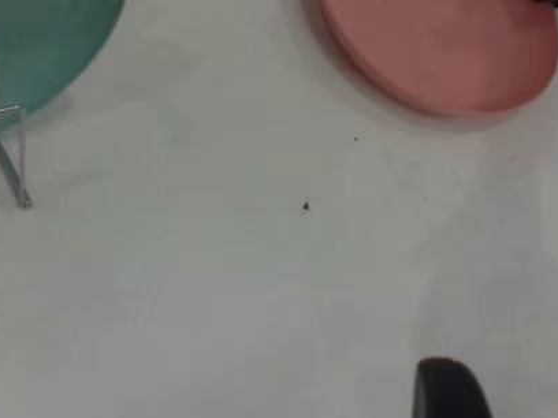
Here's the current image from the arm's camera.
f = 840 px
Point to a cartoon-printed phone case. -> Not visible
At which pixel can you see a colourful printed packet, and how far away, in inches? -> Not in view
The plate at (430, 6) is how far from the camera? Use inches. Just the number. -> 25.1
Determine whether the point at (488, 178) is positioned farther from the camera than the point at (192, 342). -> Yep
